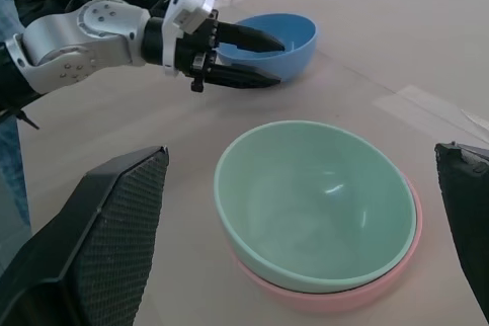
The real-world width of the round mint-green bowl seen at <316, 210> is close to 129 millimeters.
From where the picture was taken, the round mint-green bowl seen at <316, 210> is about 306 millimeters away.
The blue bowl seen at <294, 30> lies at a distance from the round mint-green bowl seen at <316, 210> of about 295 millimeters.
